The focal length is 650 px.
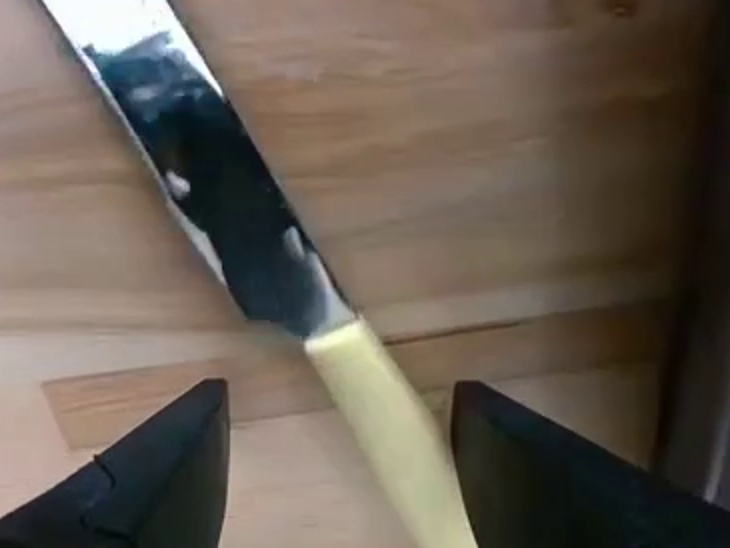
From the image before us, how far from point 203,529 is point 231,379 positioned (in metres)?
0.029

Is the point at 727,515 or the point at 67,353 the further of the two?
the point at 67,353

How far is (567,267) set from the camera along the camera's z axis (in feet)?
0.341

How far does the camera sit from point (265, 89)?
0.086 metres

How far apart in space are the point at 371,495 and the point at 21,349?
69 millimetres

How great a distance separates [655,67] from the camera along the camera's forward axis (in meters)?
0.091

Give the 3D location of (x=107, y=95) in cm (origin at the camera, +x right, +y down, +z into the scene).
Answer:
(-3.4, -2.4, 8.3)

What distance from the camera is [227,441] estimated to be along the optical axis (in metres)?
0.098

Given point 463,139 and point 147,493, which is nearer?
point 147,493

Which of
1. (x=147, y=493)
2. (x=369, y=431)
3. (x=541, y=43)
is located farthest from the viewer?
(x=369, y=431)

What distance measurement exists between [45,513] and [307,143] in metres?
0.057

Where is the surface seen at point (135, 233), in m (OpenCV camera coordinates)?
(-0.034, -0.006, 0.093)

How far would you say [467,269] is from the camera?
102mm

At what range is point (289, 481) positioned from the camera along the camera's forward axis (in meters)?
0.119

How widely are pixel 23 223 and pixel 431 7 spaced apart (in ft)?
0.211

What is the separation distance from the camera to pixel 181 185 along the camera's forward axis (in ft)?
0.293

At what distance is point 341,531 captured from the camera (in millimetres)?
126

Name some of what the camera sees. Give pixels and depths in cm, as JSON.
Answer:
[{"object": "knife", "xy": [245, 265], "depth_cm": 9.5}]
